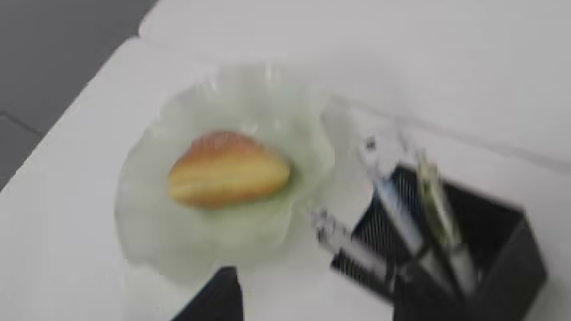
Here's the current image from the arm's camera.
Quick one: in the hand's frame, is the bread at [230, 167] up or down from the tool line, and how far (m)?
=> 0.084 down
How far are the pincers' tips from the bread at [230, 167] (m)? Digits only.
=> 0.286
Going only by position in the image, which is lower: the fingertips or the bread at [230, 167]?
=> the fingertips
